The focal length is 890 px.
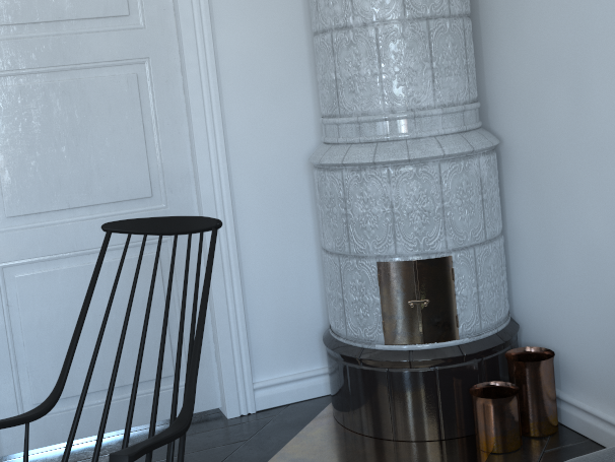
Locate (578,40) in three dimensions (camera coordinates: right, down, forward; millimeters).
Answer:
(879, -619, 2882)

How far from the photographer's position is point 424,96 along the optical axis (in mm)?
3151

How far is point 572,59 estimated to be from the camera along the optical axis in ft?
9.60

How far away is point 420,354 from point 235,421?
2.89ft

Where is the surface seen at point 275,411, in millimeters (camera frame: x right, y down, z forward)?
(-133, 743, 3729)

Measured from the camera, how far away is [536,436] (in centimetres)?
321

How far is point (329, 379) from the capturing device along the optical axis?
3617mm

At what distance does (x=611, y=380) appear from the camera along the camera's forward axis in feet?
9.93

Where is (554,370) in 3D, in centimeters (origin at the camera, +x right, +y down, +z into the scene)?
(91, 51, 333)

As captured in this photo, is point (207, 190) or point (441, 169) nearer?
point (441, 169)

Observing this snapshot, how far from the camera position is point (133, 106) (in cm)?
349

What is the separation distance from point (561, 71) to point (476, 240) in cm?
67

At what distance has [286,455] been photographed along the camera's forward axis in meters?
3.28

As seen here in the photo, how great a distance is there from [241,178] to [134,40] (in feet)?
2.27

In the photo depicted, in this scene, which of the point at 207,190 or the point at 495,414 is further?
the point at 207,190

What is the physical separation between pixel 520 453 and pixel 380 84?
1.36 m

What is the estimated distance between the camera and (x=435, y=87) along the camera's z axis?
10.4 feet

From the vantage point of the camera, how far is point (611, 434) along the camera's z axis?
3038 mm

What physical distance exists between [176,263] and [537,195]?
144cm

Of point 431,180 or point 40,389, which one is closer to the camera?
point 431,180

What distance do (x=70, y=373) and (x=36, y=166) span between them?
2.71 ft
